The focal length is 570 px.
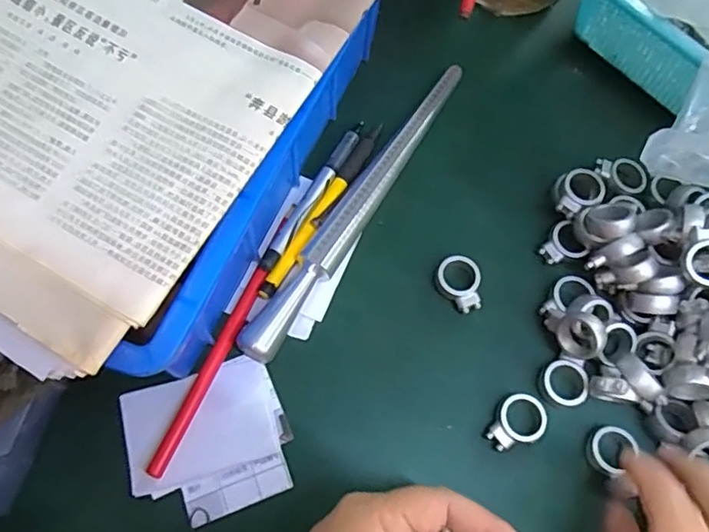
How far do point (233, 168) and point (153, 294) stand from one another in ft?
0.206

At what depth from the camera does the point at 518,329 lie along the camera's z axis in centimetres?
33.7

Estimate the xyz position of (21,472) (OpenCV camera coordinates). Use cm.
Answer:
(-16.4, 10.2, 28.3)

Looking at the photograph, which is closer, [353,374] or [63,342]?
[63,342]

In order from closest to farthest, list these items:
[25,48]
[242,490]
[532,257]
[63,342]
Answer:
[63,342], [25,48], [242,490], [532,257]

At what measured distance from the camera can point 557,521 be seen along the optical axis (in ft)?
0.993

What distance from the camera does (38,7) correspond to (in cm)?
27.0

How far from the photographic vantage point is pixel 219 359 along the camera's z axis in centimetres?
31.6

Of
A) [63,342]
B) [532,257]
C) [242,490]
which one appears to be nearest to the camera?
[63,342]

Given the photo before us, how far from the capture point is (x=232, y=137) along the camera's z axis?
253 millimetres

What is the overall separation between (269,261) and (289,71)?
110 mm

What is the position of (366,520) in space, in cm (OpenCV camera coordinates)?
(0.5, 10.4, 23.5)

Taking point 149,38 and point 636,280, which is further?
point 636,280

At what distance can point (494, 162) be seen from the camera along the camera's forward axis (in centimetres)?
38.2

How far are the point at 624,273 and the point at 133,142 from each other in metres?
0.270

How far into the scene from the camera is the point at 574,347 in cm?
32.2

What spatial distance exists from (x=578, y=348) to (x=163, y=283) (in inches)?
8.86

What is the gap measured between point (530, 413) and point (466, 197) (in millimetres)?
140

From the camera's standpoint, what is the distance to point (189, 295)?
246 millimetres

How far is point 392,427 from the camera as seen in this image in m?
0.317

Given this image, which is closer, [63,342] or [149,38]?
[63,342]

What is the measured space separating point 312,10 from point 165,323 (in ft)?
0.524

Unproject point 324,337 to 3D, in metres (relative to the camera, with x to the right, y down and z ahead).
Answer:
(-0.017, 0.041, 0.331)
